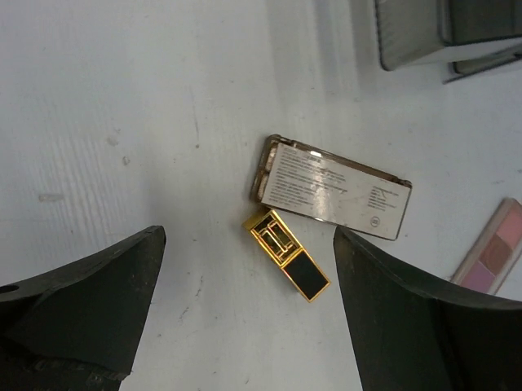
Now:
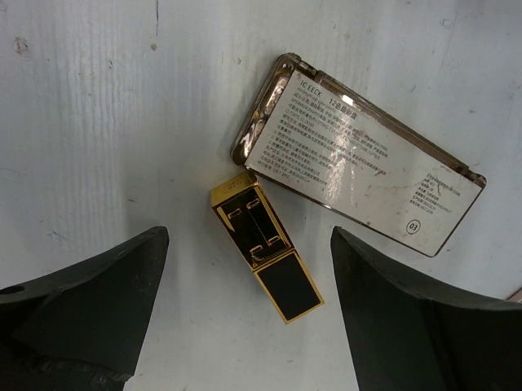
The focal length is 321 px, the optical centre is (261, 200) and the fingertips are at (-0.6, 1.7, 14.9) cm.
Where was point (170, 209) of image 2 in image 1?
[219, 241]
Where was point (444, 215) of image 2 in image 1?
[392, 210]
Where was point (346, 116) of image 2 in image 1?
[314, 162]
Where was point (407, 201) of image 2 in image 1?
[366, 206]
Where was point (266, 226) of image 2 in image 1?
[283, 237]
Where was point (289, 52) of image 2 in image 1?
[273, 133]
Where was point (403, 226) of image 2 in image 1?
[368, 223]
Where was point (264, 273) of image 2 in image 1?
[287, 267]
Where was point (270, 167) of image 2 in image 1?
[277, 200]
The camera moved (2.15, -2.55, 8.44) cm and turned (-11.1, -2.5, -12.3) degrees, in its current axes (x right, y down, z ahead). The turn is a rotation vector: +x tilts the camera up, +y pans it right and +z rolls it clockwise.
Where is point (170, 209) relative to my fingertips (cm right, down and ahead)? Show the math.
Same point in image 1: (219, 241)
Lens distortion: small
Corrected for the turn = (219, 241) rotated by (11.1, 2.5, 12.3) degrees = (232, 171)
Shift in x = 232 - 170 = 62 px
Pixels from centre = 232 - 261 = -29 px
Depth = (focal length * move right - pixels from centre * move ahead) / shift = (321 * 2.15 - (-29) * 8.44) / 62 = (690.15 - (-244.76)) / 62 = 934.91 / 62 = 15.1 cm
Right of the camera = (x - centre x) * depth / focal length = (170 - 261) * 15.1 / 321 = -4.3 cm
Down from the camera = (y - centre y) * depth / focal length = (209 - 200) * 15.1 / 321 = 0.4 cm
From the fingertips = (right, down, depth) - fingertips = (-4.3, 0.4, 15.1) - (-0.6, 1.7, 14.9) = (-3.7, -1.3, 0.2) cm
Would closing now pinch that exact spot? maybe
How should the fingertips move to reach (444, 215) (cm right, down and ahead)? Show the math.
Same point in image 1: (392, 210)
Lens distortion: small
Corrected for the turn = (392, 210) rotated by (11.1, 2.5, 12.3) degrees = (411, 178)
Shift in y = 178 - 215 = -37 px
Pixels from centre = 178 - 200 = -22 px
Depth = (focal length * move down - pixels from centre * move ahead) / shift = (321 * (-2.55) - (-22) * 8.44) / (-37) = (-818.55 - (-185.68)) / (-37) = -632.87 / (-37) = 17.1 cm
Right of the camera ~ 9.9 cm
Down from the camera ~ 0.8 cm
From the fingertips = (right, down, depth) - fingertips = (9.9, 0.8, 17.1) - (-0.6, 1.7, 14.9) = (10.5, -0.9, 2.2) cm
Would closing now pinch that exact spot? no
